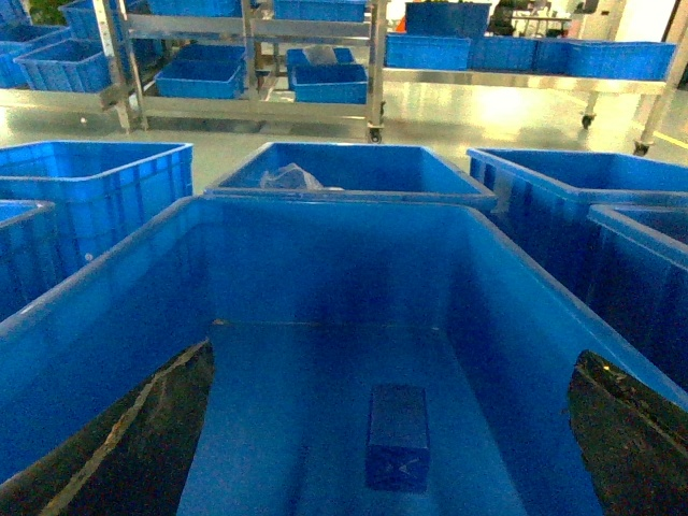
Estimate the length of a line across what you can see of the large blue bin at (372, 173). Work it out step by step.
Physical size ≈ 34.9 cm
Edge pixels: (239, 165), (473, 180)
Size in the image = √((473 - 239)² + (180 - 165)²) = 234 px
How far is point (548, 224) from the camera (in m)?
0.598
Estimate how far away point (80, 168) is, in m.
0.940
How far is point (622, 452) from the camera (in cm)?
8.0
